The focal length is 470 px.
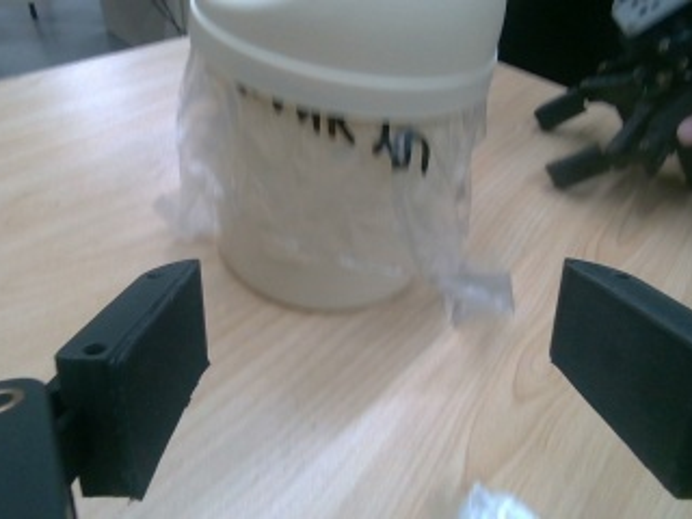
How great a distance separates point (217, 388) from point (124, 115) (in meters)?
0.268

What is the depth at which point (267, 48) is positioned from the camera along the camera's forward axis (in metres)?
0.160

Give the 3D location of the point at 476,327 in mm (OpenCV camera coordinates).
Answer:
(72, 38, 261)

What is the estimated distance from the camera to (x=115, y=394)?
0.210 feet

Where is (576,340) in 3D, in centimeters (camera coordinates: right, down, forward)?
(4.6, 1.6, 9.4)

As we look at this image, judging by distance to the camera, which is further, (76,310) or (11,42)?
(11,42)

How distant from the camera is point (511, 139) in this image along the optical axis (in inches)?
16.84

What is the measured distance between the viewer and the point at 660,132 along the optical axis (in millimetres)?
331

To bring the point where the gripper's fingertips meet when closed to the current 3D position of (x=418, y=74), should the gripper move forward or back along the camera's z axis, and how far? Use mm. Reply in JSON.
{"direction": "forward", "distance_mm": 51}

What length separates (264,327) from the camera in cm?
24.2

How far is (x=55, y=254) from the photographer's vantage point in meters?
0.259

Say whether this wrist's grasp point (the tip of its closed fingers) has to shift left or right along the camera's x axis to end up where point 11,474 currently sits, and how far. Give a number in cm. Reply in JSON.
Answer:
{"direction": "left", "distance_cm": 4.1}

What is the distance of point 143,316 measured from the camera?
0.074m

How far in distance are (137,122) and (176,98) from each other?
50 mm

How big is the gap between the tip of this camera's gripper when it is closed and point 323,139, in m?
0.082

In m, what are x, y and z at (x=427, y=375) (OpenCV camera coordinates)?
(0.040, 0.058, 0.235)

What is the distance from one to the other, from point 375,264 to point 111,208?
0.187 meters

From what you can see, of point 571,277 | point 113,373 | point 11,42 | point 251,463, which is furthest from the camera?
point 11,42

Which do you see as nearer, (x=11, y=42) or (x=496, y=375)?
(x=496, y=375)

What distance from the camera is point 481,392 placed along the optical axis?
233 mm

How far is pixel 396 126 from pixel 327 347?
117 millimetres

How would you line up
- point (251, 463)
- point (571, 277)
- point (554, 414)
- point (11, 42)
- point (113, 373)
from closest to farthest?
point (113, 373)
point (571, 277)
point (251, 463)
point (554, 414)
point (11, 42)

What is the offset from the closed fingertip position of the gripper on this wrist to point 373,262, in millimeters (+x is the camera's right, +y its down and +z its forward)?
(6, -6, 92)

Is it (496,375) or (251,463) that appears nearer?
(251,463)

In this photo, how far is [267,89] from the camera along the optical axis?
16.6cm

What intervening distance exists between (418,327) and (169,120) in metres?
0.267

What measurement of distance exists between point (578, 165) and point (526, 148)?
7.0 centimetres
